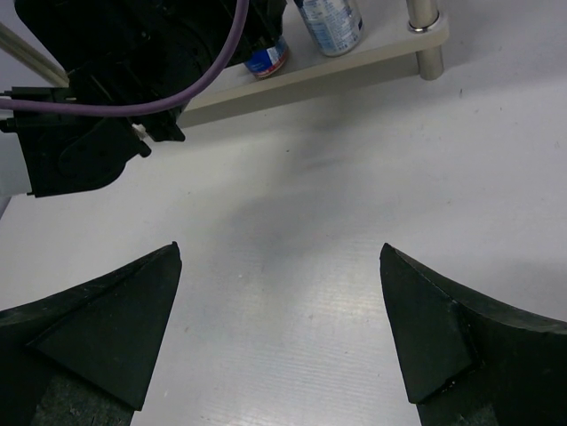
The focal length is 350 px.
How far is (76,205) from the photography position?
0.590 metres

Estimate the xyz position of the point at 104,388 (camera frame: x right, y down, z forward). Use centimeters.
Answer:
(-4.8, 4.7, 9.3)

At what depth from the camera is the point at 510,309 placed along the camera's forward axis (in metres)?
0.079

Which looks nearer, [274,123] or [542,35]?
[542,35]

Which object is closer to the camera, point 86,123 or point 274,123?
point 86,123

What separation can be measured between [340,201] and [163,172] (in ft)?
0.947

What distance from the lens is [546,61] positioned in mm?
319

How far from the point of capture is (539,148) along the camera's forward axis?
290 millimetres

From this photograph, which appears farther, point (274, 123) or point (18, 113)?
point (274, 123)

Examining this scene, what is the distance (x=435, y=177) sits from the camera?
1.059 feet

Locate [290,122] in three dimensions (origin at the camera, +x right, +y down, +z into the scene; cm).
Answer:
(0.8, -11.4, 44.0)

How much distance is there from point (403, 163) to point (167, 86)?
0.744 feet

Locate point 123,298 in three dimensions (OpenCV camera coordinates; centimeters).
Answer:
(-4.7, 2.5, 10.3)

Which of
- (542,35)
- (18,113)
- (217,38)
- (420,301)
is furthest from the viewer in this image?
(542,35)

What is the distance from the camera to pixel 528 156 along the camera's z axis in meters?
0.292

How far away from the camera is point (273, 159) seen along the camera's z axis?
1.399ft

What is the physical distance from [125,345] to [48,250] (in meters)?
0.576

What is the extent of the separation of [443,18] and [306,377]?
34.3 centimetres

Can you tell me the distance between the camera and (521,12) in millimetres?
352

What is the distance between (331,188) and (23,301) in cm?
51.3

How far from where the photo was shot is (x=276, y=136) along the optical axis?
44.1 centimetres

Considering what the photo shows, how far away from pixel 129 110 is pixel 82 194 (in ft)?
1.435

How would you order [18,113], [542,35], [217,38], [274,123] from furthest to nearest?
[274,123]
[542,35]
[217,38]
[18,113]
